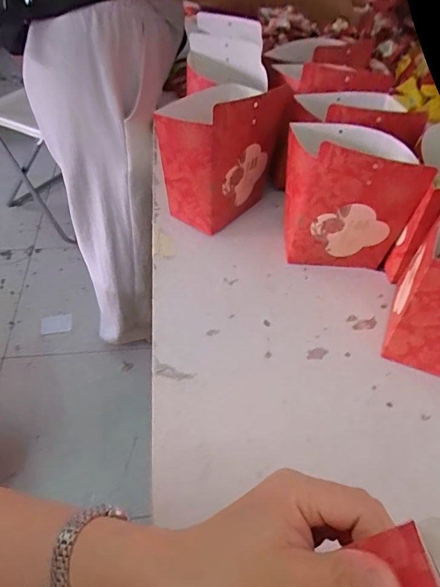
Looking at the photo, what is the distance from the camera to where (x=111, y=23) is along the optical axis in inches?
24.35

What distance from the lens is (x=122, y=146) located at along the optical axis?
0.71m

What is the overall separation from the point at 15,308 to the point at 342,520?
4.344 feet

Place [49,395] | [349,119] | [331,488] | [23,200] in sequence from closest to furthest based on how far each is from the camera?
1. [331,488]
2. [349,119]
3. [49,395]
4. [23,200]

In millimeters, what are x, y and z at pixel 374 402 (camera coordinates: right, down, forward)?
(133, 94, 375)

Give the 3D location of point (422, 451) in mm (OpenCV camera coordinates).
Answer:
(161, 126, 347)

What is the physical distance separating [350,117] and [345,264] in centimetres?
15.0

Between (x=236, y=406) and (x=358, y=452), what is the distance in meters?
0.10

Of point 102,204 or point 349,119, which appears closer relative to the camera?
point 349,119

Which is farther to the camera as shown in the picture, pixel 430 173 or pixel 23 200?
pixel 23 200

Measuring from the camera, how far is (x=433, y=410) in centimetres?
37.2

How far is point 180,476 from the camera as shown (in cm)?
33.1

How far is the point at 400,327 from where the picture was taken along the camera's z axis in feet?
1.22

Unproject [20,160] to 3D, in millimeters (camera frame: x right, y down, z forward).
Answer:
(-638, -426, 1397)

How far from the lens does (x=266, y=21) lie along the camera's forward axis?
100.1cm

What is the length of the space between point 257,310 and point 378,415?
5.79 inches

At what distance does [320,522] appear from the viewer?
0.714ft

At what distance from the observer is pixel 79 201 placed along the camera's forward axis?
0.81 meters

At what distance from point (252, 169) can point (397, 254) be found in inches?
7.14

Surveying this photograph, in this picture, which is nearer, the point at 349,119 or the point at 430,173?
the point at 430,173

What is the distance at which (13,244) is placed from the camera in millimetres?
1525

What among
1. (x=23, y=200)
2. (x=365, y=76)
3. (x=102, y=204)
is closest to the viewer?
(x=365, y=76)

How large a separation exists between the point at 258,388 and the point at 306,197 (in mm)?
188
